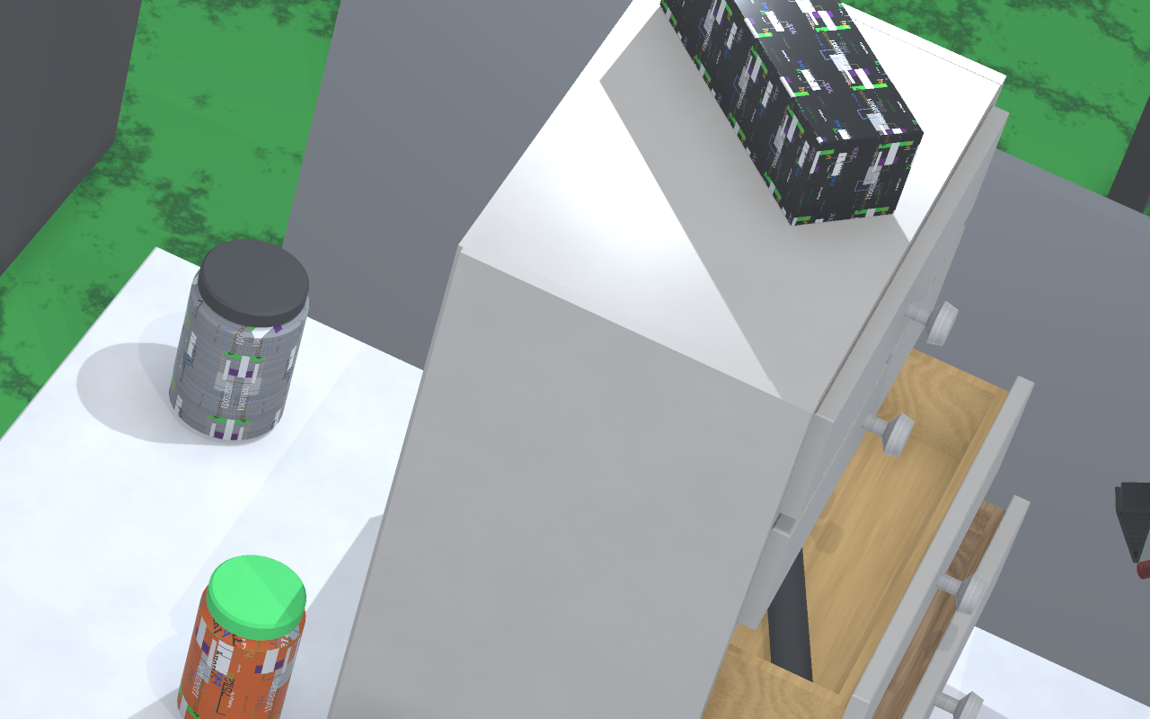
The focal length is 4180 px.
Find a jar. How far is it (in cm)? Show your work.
Location: (243, 642)
Edges: (193, 630), (296, 654)
Apparent size = sqrt((296 - 193)**2 + (654 - 630)**2) = 106 px
Physical size ~ 6.7 cm
Distance from the camera = focal length * physical size / apparent size = 4180 * 6.7 / 106 = 264.2 cm
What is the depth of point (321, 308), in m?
3.50
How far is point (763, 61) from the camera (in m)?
2.45
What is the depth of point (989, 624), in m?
3.42
